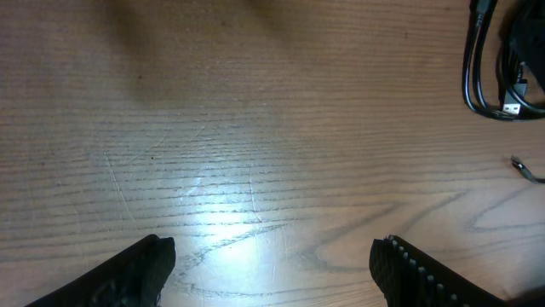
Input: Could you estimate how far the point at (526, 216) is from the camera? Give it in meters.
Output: 0.328 meters
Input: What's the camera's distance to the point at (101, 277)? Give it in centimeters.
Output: 6.5 centimeters
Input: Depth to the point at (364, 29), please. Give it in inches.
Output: 7.4 inches
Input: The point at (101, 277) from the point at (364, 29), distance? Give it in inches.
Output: 7.8 inches
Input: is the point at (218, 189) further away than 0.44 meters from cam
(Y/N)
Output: N
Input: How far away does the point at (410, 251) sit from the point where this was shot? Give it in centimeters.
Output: 7.9 centimeters
